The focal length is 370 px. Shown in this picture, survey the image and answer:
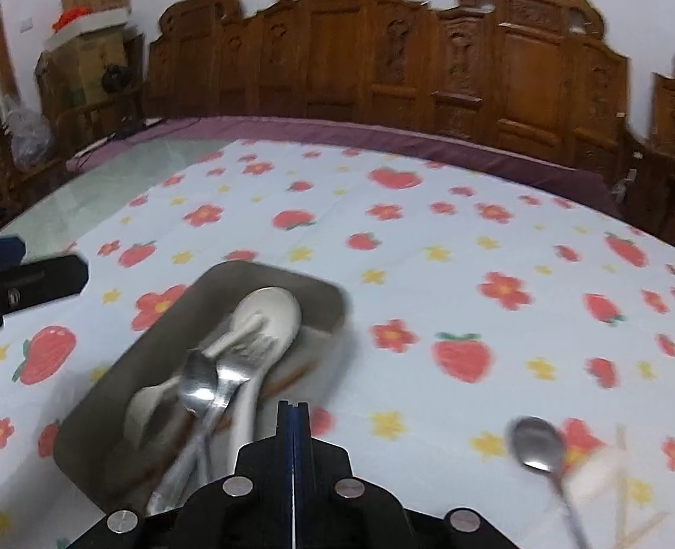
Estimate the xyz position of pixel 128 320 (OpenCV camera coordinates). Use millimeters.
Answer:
(-202, 41, 314)

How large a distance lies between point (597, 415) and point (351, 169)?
1.610ft

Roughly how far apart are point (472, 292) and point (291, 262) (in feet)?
0.608

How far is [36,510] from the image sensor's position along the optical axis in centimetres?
15.3

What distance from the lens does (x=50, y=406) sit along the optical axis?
0.228 meters

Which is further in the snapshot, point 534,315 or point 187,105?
point 187,105

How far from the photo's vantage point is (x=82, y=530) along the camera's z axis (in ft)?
0.498

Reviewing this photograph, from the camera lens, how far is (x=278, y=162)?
0.621 m

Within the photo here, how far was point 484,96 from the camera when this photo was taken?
104.2cm

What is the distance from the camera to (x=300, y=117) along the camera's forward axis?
134.5 centimetres

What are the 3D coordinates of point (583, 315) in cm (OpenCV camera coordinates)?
(25.8, 3.2, 31.8)

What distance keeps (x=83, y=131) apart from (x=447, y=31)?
161.6 centimetres

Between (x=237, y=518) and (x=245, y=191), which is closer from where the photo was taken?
(x=237, y=518)

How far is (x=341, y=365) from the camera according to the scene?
27.2 cm

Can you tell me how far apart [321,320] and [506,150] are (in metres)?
1.068

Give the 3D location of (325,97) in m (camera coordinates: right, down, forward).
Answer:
(-0.026, -0.669, 1.274)

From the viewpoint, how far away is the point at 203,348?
28.2 cm

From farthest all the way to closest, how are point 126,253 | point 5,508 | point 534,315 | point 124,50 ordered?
point 124,50 > point 126,253 > point 534,315 > point 5,508

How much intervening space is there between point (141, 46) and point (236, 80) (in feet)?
2.530

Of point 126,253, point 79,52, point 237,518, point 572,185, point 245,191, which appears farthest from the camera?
point 79,52

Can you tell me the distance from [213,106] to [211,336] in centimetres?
151.4

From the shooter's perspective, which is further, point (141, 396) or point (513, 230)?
point (513, 230)

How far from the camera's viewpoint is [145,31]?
1474 mm
